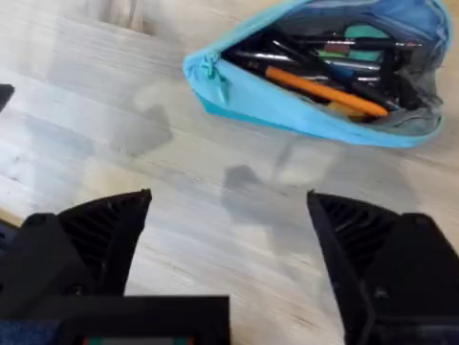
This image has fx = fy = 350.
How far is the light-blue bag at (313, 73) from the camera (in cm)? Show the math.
Physical size ≈ 22.2 cm
Edge pixels: (185, 73), (434, 73)
Apparent size = 434 - 185 = 249 px
Distance = focal length × physical size / apparent size = 350 × 22.2 / 249 = 31.2 cm
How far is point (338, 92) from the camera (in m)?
0.315
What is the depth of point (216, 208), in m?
0.402
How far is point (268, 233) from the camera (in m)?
0.389
